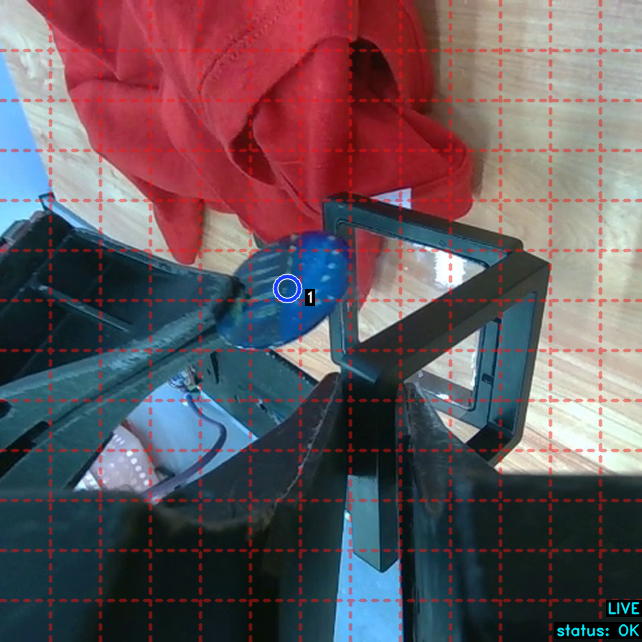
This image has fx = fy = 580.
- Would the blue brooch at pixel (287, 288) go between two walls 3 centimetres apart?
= No.
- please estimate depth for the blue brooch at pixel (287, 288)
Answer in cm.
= 15.6
